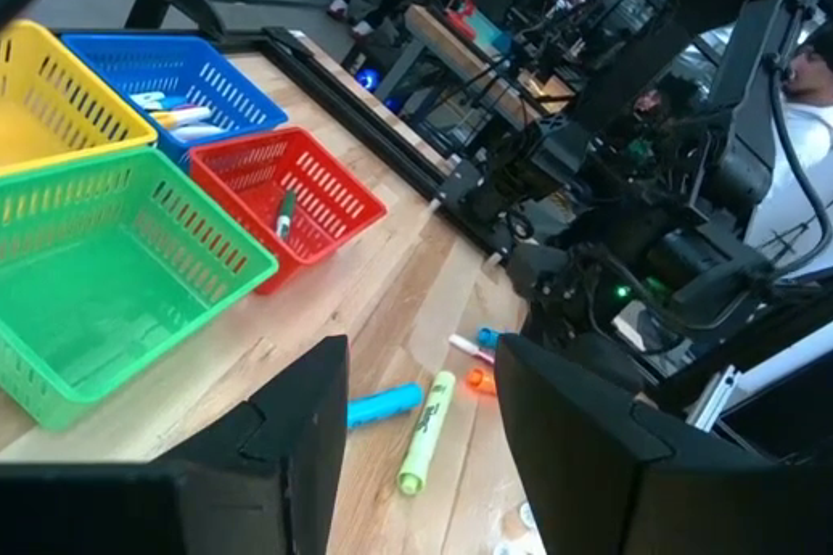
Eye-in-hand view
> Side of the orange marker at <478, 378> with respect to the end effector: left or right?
right
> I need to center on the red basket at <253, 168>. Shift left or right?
left
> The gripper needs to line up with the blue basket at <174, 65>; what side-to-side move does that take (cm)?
19.3 left
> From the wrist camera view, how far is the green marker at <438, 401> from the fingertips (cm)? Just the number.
30.2
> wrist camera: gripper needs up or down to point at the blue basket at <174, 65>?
up
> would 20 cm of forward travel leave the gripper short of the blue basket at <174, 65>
yes
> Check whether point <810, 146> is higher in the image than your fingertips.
yes
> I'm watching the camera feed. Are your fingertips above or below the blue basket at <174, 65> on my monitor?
below
